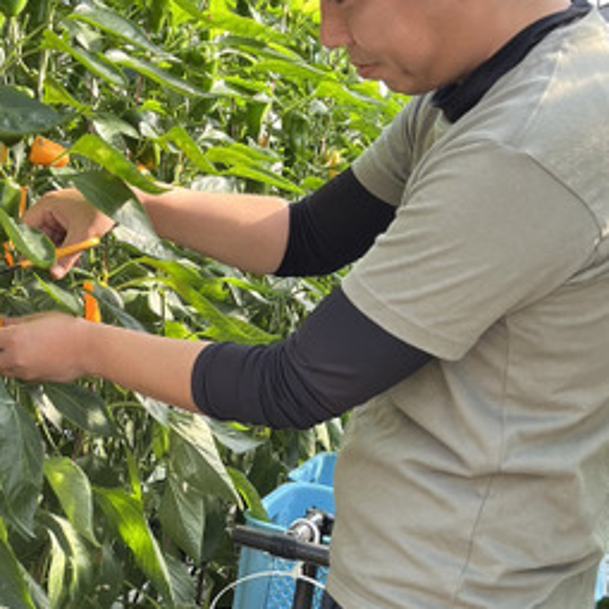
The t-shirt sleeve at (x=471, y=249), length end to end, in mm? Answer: My estimate is 227 millimetres.
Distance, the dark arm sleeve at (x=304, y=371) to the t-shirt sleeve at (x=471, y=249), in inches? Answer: I get 8.5 inches.
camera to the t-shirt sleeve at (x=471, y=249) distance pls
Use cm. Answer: 194.2 centimetres from the camera.
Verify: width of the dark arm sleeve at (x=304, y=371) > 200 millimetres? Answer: no
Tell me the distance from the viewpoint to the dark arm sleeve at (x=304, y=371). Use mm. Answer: Estimated at 2050 millimetres.
